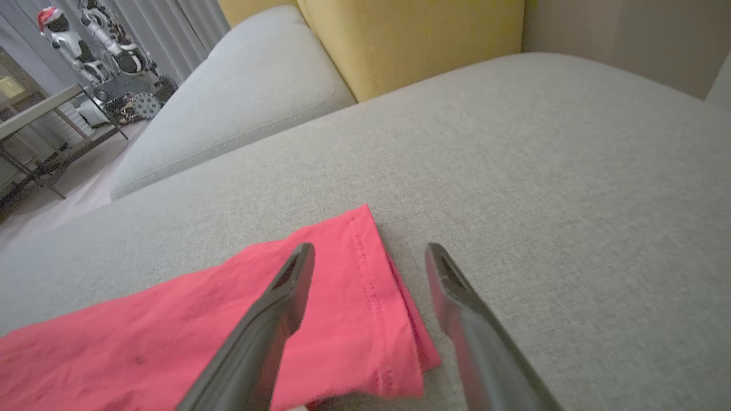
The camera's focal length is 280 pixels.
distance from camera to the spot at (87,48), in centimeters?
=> 248.9 centimeters
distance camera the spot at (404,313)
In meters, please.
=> 0.134 meters
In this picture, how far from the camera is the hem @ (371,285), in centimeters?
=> 15.2 centimeters
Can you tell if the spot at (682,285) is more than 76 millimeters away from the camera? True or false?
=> true
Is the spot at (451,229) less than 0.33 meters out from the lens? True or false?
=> true
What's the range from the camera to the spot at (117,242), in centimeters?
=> 29.4 centimeters
